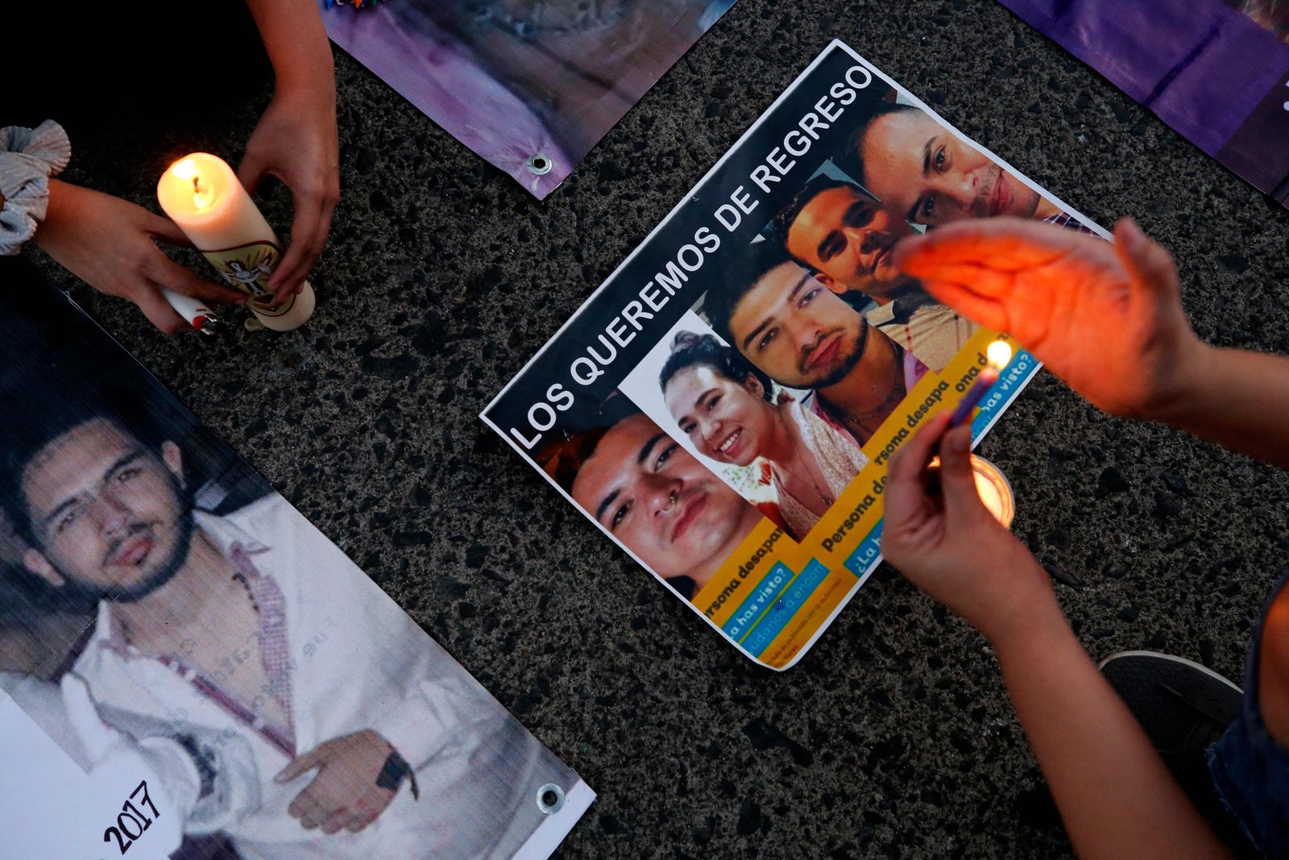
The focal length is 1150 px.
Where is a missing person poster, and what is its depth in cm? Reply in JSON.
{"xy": [771, 356], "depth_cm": 84.1}
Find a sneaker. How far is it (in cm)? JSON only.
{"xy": [1173, 699], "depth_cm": 79.4}
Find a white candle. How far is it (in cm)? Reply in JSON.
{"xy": [231, 234], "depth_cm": 69.6}
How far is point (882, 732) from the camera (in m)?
0.807
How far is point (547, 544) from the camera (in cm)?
82.4
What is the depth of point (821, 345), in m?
0.843
